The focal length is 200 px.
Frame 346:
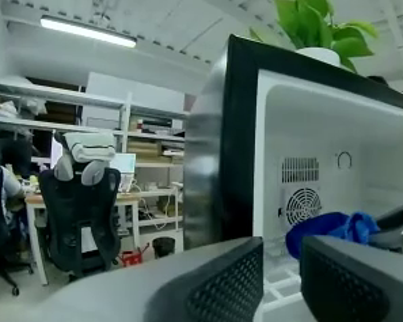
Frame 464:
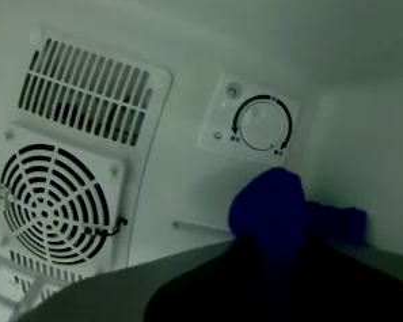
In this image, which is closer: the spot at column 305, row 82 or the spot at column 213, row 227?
spot at column 305, row 82
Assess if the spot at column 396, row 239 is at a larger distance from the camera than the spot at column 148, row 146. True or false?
False.
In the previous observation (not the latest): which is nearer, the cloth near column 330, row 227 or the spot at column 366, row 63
cloth near column 330, row 227
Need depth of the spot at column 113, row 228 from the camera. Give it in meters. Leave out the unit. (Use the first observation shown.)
1.58
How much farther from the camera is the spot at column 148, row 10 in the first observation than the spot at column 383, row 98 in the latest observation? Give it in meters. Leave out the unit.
2.31
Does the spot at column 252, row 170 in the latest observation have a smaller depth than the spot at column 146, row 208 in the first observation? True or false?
True.
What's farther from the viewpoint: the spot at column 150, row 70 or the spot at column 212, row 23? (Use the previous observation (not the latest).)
spot at column 150, row 70
